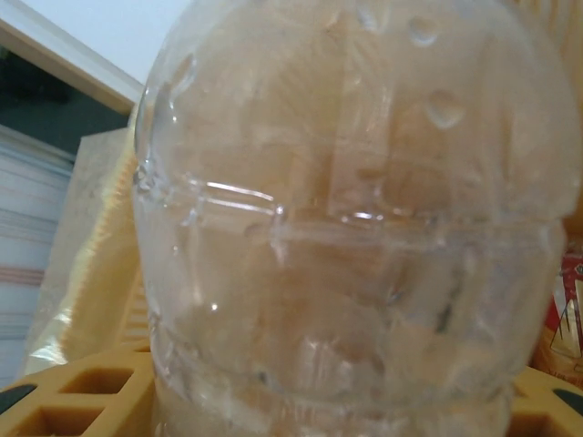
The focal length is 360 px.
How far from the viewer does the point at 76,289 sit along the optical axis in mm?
123

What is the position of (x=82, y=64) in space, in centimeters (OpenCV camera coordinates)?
(-31.6, -23.3, 54.3)

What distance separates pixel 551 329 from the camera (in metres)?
0.24

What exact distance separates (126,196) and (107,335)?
0.05 m

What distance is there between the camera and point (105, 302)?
12.9 cm

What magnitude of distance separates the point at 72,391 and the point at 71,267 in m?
0.69

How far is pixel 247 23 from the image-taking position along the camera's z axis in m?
0.10

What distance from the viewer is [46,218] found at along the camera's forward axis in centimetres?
74.8

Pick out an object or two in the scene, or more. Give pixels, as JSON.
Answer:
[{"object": "bottle", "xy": [355, 228]}]

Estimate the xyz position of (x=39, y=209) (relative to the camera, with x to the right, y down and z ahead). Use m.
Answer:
(-0.518, -0.013, 0.738)

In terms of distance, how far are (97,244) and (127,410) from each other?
0.08 m

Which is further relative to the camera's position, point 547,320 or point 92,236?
point 547,320

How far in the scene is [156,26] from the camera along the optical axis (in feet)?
1.47

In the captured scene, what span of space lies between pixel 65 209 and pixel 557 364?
79.4 cm

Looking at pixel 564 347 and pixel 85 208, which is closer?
pixel 564 347

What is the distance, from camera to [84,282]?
0.405ft

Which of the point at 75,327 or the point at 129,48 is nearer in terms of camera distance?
the point at 75,327

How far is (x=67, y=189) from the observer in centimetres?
72.8
